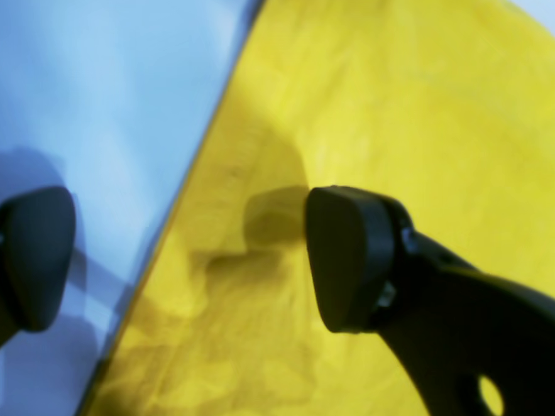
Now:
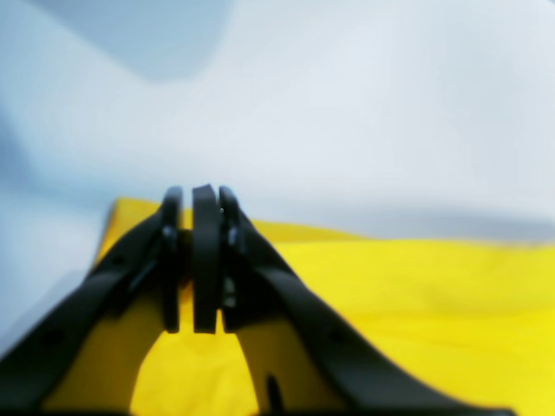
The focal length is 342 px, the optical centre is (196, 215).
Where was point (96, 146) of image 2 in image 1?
[124, 170]
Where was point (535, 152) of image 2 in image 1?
out of view
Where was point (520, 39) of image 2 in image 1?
out of view
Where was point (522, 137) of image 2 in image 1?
out of view
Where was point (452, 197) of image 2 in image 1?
out of view
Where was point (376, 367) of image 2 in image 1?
on the gripper
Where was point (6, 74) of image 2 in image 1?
out of view
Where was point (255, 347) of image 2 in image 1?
on the gripper
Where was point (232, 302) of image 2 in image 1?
on the gripper
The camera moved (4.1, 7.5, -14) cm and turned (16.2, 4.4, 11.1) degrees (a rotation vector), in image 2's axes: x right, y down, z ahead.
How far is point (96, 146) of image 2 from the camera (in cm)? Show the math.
Match in image 1: (124, 170)
Lens distortion: small
Corrected for the turn = (124, 170) rotated by (-16.2, -4.4, -11.1) degrees = (97, 285)
Shift in y = 285 - 146 = 139 px
Pixels from centre = 285 - 215 = 70 px
Depth = (focal length × move down - pixels from centre × move ahead) / shift = (342 × 7.5 - 70 × (-14)) / 139 = (2565 - (-980)) / 139 = 3545 / 139 = 25.5 cm
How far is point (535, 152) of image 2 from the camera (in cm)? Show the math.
Match in image 1: out of view, so can't triangulate
Depth ≈ 30.7 cm
